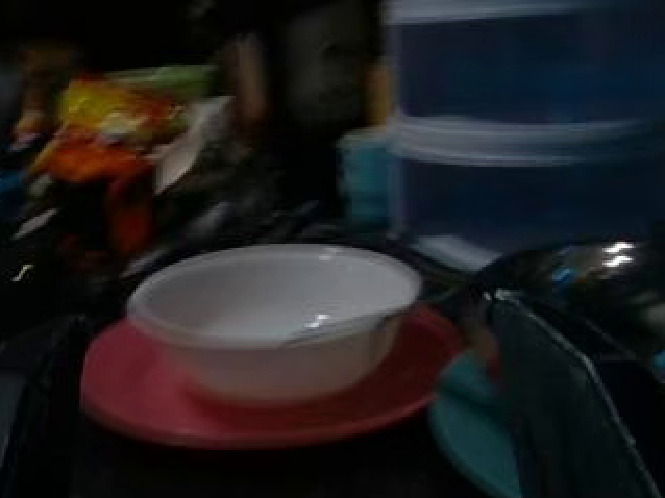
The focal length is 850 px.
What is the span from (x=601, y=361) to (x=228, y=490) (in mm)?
309

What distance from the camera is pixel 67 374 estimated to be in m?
0.093

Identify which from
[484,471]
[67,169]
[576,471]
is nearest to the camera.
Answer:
[576,471]

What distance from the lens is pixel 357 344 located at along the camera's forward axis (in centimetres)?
41.6

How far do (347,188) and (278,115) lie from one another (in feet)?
0.432

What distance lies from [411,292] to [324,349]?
70 mm

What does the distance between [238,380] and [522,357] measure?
1.036 feet

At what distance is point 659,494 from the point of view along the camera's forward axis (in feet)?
0.245

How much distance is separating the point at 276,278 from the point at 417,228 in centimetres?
22.1

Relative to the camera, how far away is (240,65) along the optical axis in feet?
2.993

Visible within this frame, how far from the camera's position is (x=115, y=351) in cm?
49.6

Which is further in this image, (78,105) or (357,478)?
(78,105)

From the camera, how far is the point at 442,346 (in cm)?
49.4

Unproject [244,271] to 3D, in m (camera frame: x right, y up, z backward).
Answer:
(-0.055, -0.013, -0.524)

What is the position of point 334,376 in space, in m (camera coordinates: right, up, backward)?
(0.001, -0.062, -0.421)

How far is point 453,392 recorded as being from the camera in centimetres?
41.2

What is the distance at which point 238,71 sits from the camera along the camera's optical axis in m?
0.917

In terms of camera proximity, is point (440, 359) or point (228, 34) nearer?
point (440, 359)

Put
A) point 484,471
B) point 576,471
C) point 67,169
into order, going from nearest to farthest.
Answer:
point 576,471 < point 484,471 < point 67,169

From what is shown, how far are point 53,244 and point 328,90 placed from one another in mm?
362

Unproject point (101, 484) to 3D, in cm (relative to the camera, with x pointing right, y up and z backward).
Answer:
(-10.6, -10.8, -38.0)

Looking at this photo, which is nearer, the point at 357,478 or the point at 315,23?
the point at 357,478

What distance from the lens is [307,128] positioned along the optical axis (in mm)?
931
